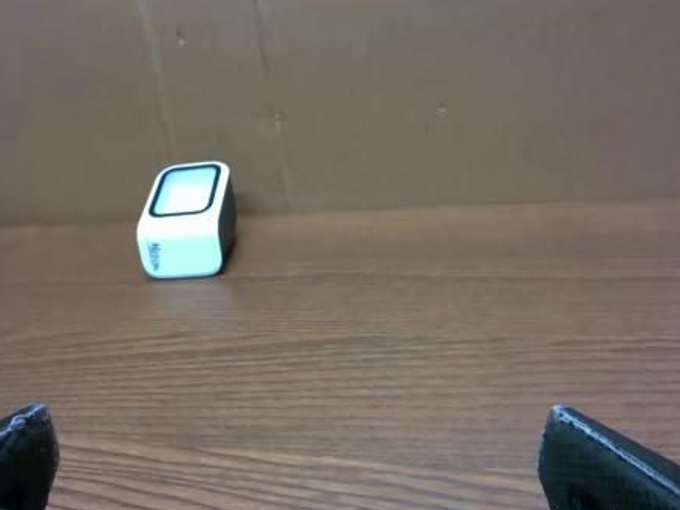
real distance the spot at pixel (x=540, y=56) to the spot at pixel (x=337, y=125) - 0.227 metres
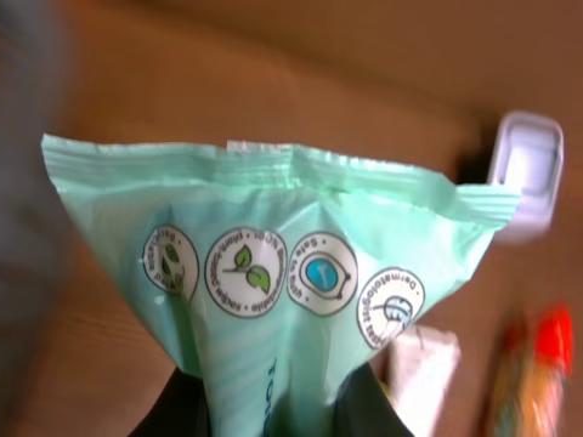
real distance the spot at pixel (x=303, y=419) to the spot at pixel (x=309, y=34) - 0.573 metres
